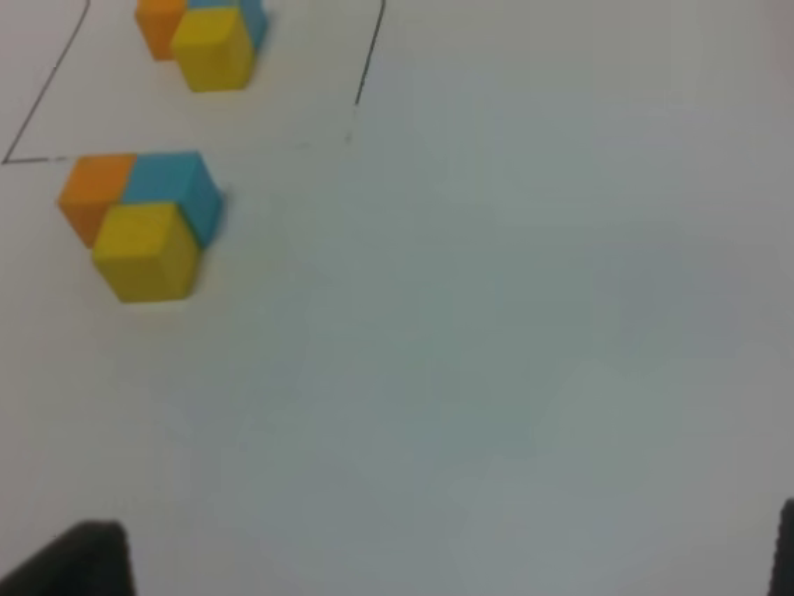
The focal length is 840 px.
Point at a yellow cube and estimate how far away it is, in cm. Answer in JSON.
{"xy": [144, 255], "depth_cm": 44.4}
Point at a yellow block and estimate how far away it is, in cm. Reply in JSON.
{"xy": [213, 49], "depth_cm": 55.3}
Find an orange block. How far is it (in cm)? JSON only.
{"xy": [98, 181], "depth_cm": 48.6}
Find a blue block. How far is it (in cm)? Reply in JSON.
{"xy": [164, 178], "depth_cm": 47.4}
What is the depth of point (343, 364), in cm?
43.6
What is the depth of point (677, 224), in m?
0.456
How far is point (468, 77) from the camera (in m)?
0.561
